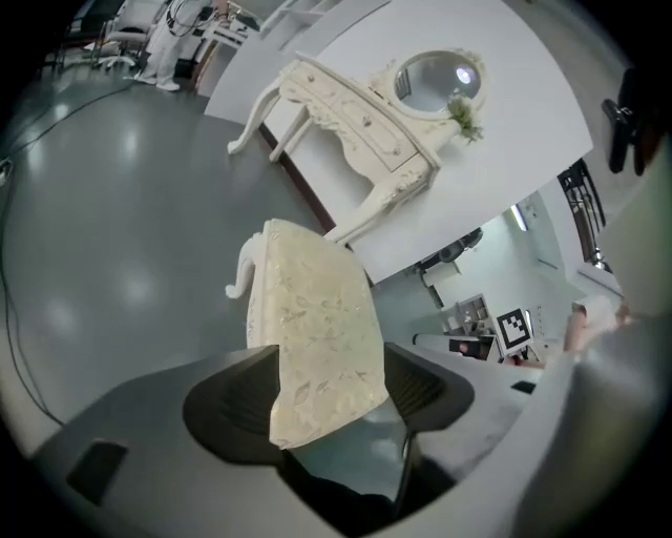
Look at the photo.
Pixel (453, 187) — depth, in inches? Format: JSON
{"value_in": 27.3}

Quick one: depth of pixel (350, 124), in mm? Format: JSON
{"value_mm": 476}

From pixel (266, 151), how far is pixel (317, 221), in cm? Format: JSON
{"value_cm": 77.9}

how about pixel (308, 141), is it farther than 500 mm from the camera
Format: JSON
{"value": true}

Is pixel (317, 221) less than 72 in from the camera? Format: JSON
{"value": true}

